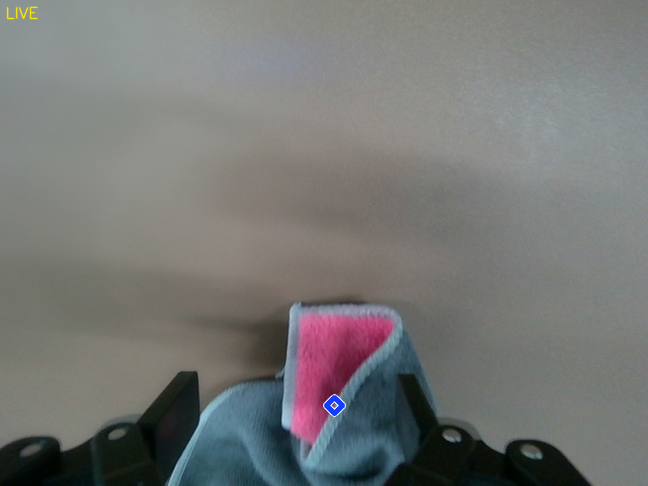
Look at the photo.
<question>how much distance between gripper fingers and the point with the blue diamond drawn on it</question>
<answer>28mm</answer>
